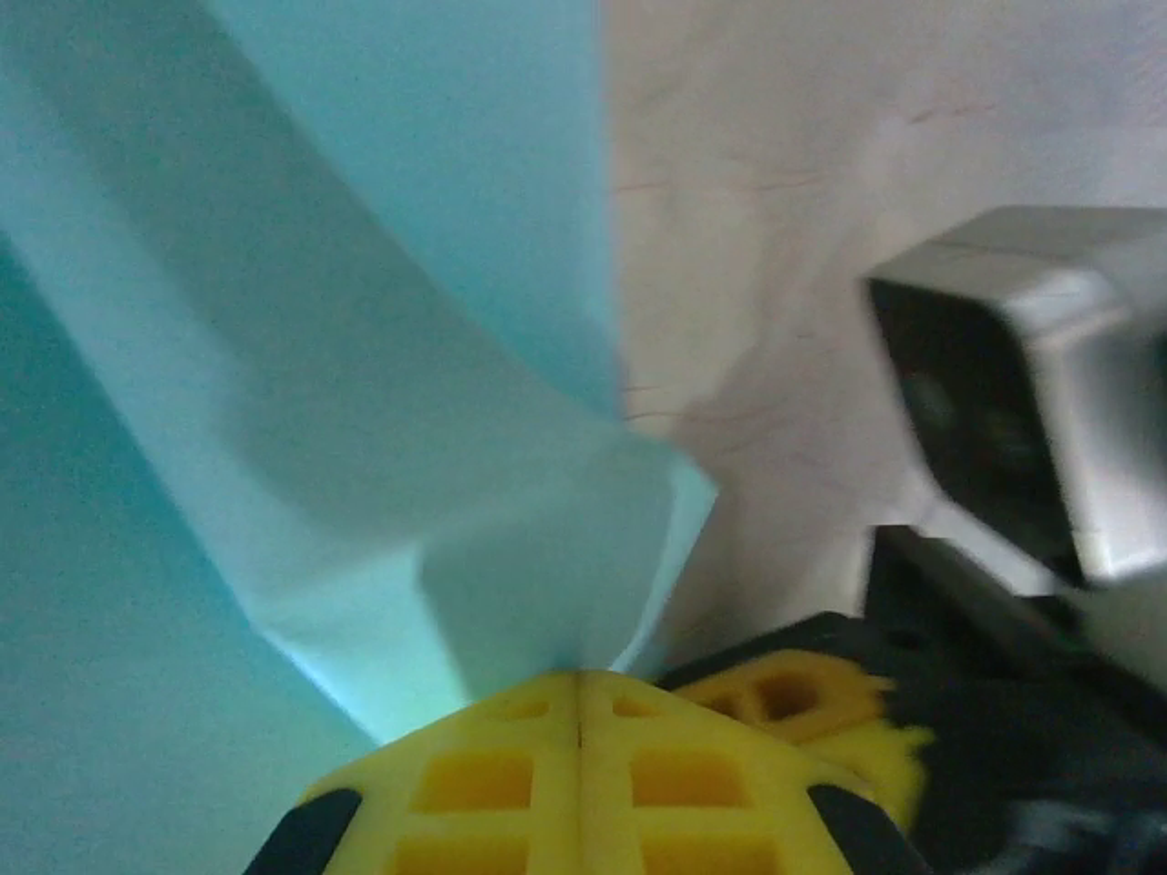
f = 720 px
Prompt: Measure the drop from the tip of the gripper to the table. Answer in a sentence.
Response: The drop is 0.7in.

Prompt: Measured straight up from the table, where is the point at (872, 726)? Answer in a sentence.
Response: It's 1.6in up.

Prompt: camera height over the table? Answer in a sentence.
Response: The camera is at 2.8in.

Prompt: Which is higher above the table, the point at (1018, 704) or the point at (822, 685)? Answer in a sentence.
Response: It's the point at (1018, 704).

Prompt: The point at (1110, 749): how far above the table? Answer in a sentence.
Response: It's 2.6in up.

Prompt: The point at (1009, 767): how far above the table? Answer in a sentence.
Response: It's 2.3in up.

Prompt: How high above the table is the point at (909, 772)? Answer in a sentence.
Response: Its height is 1.9in.

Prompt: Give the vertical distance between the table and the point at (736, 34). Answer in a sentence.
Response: It's 0.0in up.

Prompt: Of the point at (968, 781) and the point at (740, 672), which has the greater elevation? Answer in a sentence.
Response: The point at (968, 781) is higher.

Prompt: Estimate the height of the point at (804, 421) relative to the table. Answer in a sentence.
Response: It's 0.0in up.

